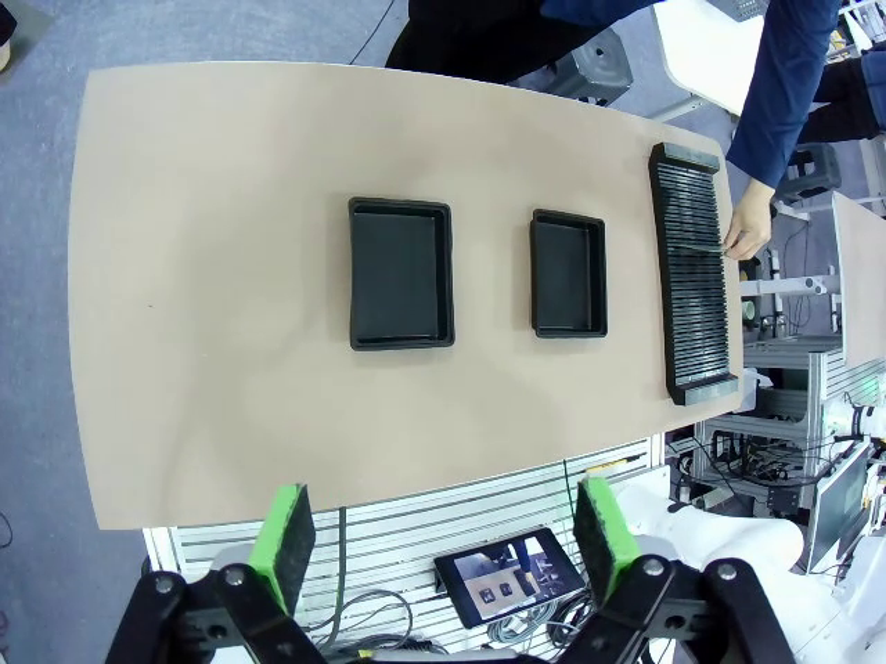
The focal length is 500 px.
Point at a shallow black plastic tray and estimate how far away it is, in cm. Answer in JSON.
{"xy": [402, 238], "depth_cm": 65.3}
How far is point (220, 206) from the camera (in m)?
0.557
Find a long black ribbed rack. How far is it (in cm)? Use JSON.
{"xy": [681, 173], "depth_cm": 85.0}
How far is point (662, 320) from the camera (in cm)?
85.4
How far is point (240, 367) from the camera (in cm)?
57.3
